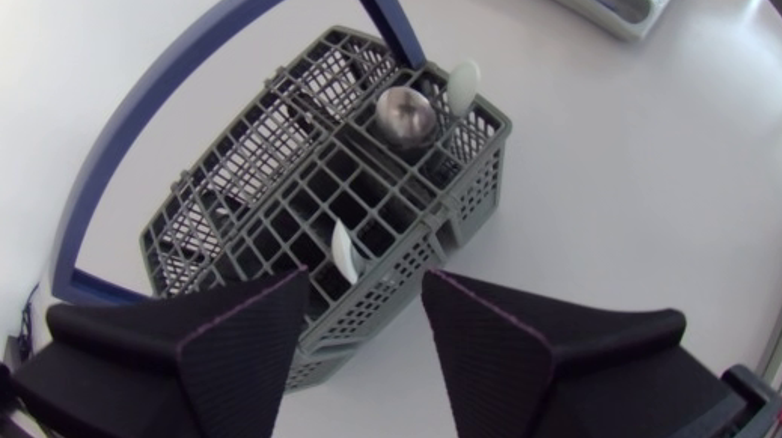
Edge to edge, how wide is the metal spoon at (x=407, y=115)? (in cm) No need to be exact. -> about 3 cm
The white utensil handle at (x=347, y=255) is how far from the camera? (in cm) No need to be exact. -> about 13 cm
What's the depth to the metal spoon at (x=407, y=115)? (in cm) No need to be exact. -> about 15 cm
